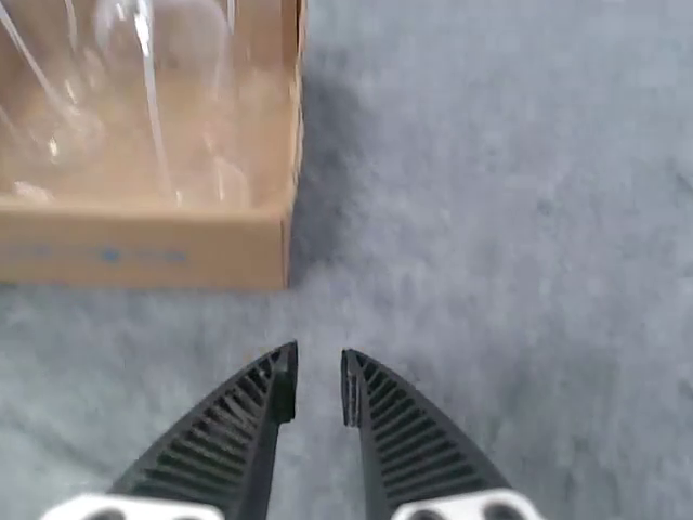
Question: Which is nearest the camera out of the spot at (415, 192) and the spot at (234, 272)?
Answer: The spot at (234, 272).

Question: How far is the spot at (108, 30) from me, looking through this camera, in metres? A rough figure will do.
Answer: 0.28 m.

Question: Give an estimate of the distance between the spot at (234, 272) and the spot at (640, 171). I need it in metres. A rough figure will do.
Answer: 0.25 m.

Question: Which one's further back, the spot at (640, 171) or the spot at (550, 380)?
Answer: The spot at (640, 171).

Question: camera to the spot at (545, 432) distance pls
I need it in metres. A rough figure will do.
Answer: 0.21 m.

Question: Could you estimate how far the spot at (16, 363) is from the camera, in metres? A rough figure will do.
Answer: 0.21 m.

